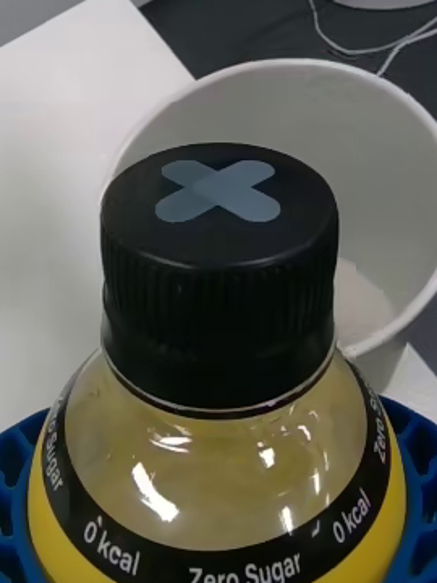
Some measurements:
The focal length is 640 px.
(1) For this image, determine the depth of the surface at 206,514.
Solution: 10.3 centimetres.
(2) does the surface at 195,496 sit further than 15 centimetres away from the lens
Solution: No.
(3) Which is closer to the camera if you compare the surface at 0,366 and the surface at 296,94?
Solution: The surface at 296,94.
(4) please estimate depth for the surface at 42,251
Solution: 65.4 centimetres.
